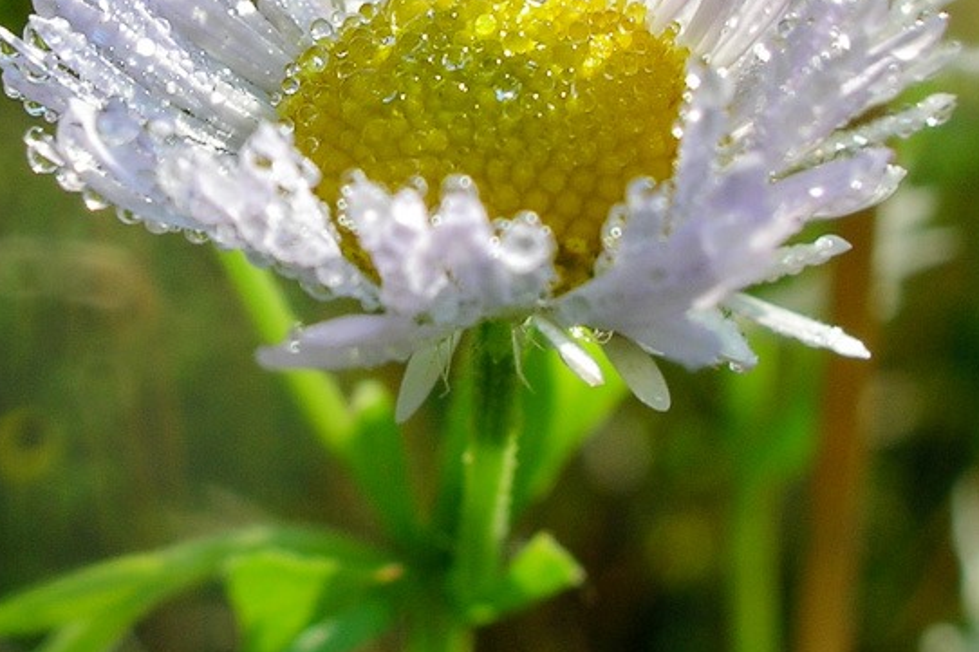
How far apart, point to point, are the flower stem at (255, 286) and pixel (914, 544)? 3 centimeters
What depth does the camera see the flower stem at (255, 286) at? 6 centimeters
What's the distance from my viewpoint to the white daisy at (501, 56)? 5 centimeters
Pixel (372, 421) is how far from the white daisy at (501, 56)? 1 centimeter
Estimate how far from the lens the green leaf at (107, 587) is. 6 centimeters
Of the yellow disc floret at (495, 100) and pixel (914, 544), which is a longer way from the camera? pixel (914, 544)
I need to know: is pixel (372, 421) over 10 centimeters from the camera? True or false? false
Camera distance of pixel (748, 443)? 7 centimeters
